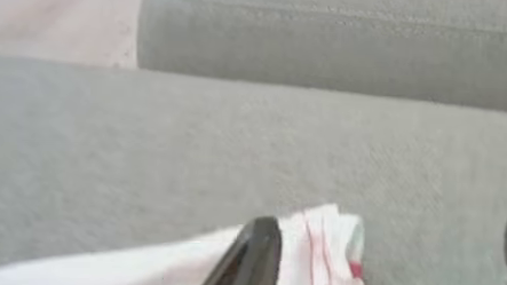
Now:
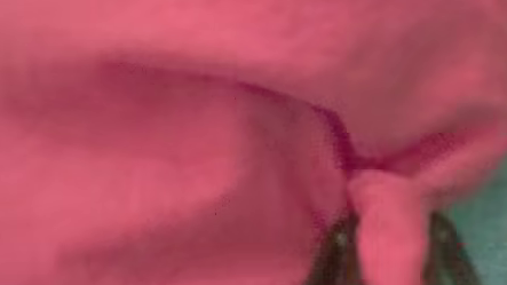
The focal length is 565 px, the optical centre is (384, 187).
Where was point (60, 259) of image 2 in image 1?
out of view
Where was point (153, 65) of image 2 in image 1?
out of view
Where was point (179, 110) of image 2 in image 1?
out of view
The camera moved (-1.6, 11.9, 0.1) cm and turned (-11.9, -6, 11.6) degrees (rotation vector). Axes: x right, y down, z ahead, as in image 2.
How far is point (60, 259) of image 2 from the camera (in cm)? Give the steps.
Match in image 1: out of view, so can't triangulate
Estimated depth: about 8.5 cm
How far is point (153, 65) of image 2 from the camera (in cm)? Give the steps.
Match in image 1: out of view, so can't triangulate
Estimated depth: about 8.8 cm
